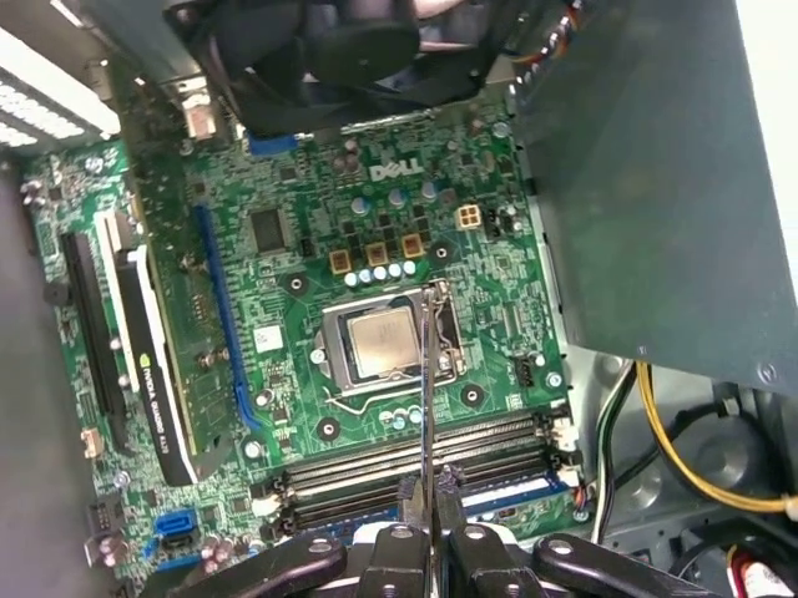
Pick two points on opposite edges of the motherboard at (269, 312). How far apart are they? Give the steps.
Physical size ≈ 24.5 cm
Edge pixels: (63, 346), (542, 268)
Size in pixels = sqrt((542 - 63)^2 + (346 - 268)^2) = 485 px
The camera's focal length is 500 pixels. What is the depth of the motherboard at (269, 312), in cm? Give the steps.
Depth = focal length * physical size / size in pixels = 500 * 24.5 / 485 = 25.3 cm
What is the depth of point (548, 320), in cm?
25.7
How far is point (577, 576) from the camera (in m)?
0.09
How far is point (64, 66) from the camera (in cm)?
17.6
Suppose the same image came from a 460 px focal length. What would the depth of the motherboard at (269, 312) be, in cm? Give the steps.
Depth = focal length * physical size / size in pixels = 460 * 24.5 / 485 = 23.2 cm
